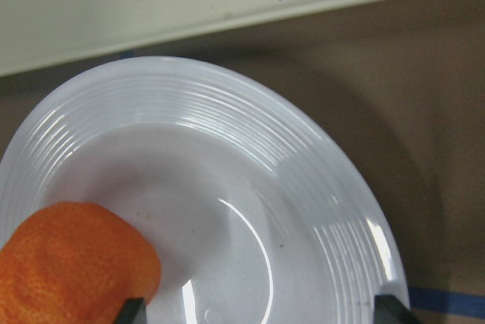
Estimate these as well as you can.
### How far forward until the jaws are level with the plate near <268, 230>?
1.6cm.

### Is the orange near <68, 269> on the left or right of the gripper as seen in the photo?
Left.

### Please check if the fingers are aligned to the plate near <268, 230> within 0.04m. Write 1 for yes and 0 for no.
1

